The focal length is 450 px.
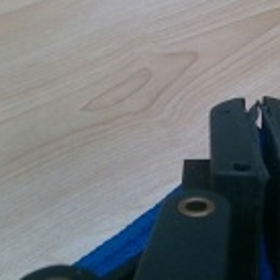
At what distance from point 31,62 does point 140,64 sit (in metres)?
0.048

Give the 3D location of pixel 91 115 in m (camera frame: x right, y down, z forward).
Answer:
(-0.020, -0.011, 0.195)

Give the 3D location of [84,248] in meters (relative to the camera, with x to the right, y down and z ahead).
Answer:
(-0.019, 0.039, 0.170)

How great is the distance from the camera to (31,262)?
167 millimetres

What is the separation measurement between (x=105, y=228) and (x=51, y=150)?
3.9 centimetres

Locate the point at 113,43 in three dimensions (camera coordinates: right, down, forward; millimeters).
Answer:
(-12, -46, 213)

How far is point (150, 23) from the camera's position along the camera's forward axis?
0.221m

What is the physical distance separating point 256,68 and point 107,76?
0.073 m

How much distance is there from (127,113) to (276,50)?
8.5cm

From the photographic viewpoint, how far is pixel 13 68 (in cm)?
20.4

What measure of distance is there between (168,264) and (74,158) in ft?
0.421

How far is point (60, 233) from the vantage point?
17.2 centimetres

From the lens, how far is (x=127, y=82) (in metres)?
0.204

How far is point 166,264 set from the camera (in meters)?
0.061

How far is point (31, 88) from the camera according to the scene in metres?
0.200

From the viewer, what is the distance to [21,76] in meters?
0.202

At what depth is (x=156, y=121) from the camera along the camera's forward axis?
0.641 ft
